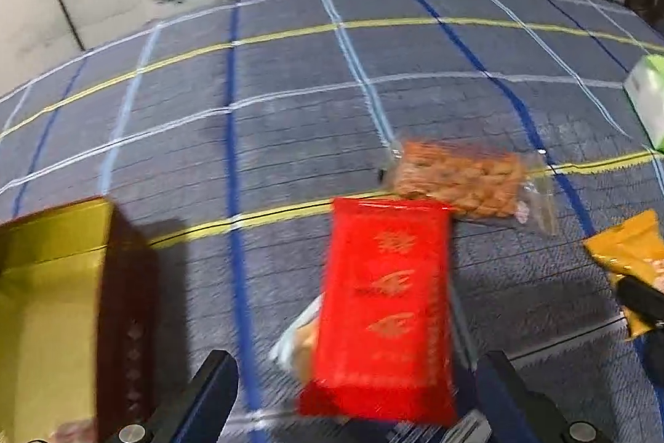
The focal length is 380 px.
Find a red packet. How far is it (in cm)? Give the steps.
Position in the image: (384, 343)
Endpoints: (322, 304), (447, 313)
Apparent size = sqrt((447 - 322)^2 + (313 - 304)^2) = 125 px
Actual size ≈ 5.2 cm
Distance = focal length * actual size / apparent size = 380 * 5.2 / 125 = 15.8 cm
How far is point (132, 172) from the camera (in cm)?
23.2
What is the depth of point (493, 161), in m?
0.204
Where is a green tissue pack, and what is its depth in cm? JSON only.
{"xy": [658, 82], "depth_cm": 22.5}
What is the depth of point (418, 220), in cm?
17.2
